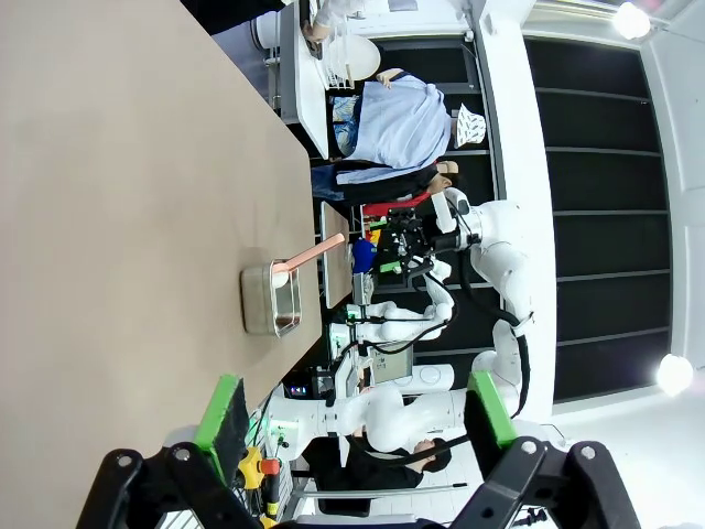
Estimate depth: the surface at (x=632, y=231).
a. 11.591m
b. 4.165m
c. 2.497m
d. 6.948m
b
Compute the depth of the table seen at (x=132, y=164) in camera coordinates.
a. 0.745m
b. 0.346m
b
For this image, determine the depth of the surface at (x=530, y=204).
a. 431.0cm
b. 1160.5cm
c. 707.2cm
a
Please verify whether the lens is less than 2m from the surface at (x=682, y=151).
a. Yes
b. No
b
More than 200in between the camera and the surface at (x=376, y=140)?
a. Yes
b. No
b
